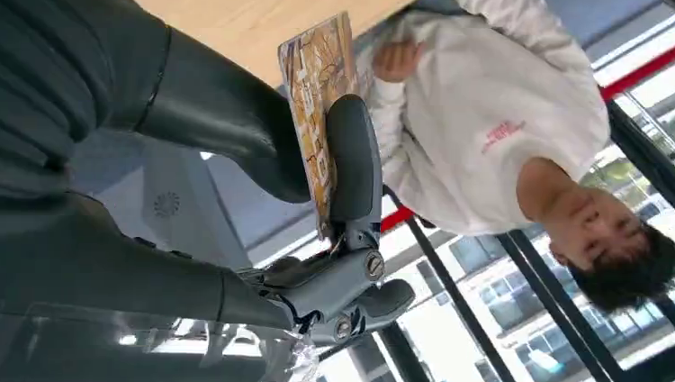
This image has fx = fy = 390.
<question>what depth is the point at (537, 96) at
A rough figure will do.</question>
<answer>Depth: 81 centimetres.</answer>
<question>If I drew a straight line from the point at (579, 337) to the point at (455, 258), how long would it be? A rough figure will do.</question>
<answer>Around 103 centimetres.</answer>
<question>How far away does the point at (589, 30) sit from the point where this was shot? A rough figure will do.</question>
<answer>Roughly 299 centimetres.</answer>
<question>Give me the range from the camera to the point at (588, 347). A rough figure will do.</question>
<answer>Roughly 275 centimetres from the viewpoint.</answer>
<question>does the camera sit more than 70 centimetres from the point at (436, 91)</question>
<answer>yes</answer>
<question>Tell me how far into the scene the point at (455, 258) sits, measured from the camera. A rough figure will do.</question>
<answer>The point at (455, 258) sits about 323 centimetres away.</answer>
